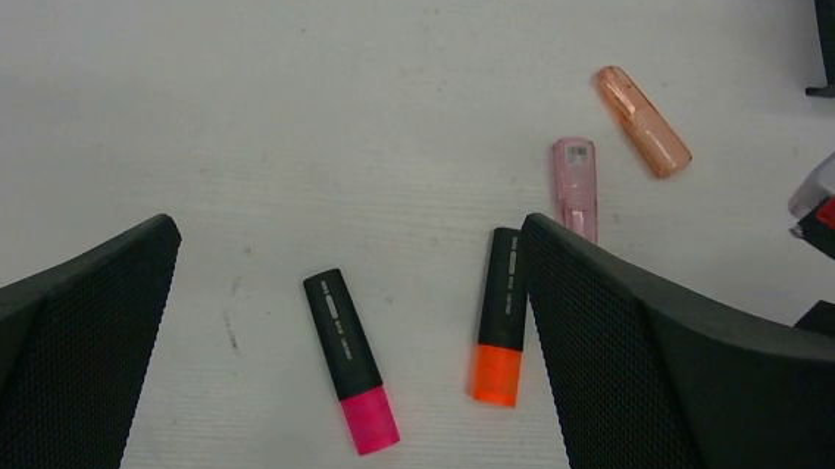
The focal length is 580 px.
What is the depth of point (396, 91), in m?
0.390
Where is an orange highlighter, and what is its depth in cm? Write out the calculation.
Pixel: (500, 343)
Opposite edges: (492, 403), (515, 229)
Size in pixels = √((515 − 492)² + (403 − 229)²) = 176 px
Actual size ≈ 10.3 cm
Depth = focal length × actual size / size in pixels = 580 × 10.3 / 176 = 33.9 cm
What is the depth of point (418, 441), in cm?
33.6
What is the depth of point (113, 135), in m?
0.369
